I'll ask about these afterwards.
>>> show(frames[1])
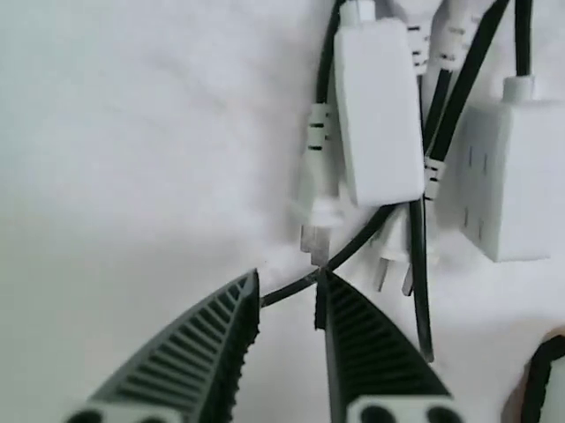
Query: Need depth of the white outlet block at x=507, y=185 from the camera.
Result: 112 millimeters.
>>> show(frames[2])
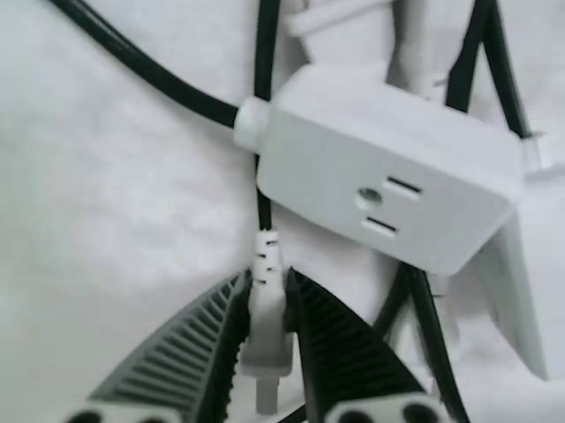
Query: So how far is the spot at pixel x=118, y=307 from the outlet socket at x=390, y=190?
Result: 94 millimeters.
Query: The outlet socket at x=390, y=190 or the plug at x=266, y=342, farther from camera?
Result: The plug.
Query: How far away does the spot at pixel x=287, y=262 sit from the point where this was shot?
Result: 118 millimeters.
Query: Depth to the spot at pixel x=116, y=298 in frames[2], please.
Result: 125 millimeters.
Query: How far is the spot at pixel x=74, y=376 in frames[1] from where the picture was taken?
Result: 182 millimeters.
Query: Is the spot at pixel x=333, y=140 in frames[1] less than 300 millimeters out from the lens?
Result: Yes.
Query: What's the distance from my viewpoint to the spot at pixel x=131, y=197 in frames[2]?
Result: 111 millimeters.
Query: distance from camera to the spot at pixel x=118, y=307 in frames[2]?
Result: 126 millimeters.
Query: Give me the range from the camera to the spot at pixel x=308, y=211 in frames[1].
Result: 130 millimeters.
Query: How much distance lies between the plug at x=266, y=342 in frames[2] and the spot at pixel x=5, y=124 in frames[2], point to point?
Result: 90 millimeters.
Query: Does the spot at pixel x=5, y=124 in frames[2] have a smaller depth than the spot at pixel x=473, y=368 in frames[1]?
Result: Yes.
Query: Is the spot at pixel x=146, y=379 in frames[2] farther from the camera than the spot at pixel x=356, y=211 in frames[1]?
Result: No.
